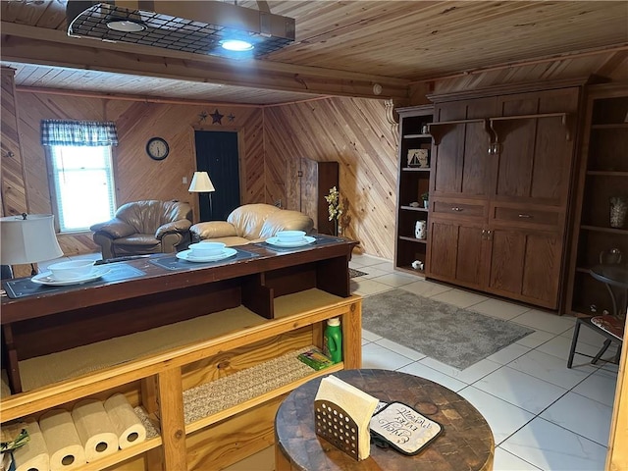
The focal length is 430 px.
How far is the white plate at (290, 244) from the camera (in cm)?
225.8
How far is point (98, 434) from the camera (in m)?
1.653
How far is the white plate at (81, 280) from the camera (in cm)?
160.7
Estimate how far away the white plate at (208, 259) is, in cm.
199.4
